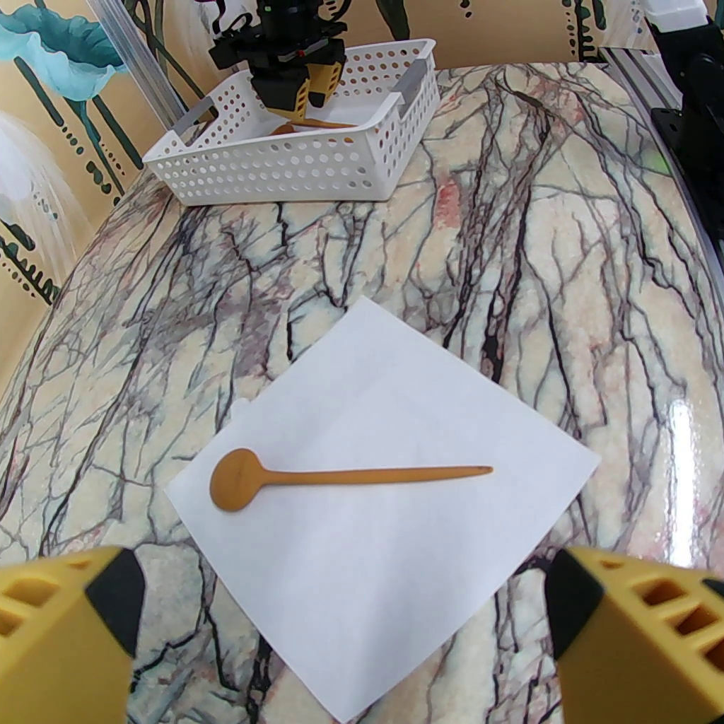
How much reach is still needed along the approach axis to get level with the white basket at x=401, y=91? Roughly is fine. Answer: Around 35 cm forward.
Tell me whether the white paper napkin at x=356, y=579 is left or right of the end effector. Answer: Pretty sure it's right.
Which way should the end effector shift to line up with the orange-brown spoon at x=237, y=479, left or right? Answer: Left.
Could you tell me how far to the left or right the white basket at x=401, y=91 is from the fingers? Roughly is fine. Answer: Looks like 7 cm right.
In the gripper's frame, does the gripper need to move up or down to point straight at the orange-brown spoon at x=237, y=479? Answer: You'd move down.
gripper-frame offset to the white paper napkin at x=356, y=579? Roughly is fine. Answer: Move 2 cm right, 13 cm down and 9 cm forward.
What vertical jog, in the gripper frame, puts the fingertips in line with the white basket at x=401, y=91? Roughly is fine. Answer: The TCP, moving up or down in the gripper frame to center on the white basket at x=401, y=91, needs to go 11 cm up.
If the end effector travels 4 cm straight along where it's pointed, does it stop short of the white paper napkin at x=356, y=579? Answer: Yes.
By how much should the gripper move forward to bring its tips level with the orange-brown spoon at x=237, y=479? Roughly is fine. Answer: The orange-brown spoon at x=237, y=479 is 15 cm ahead.
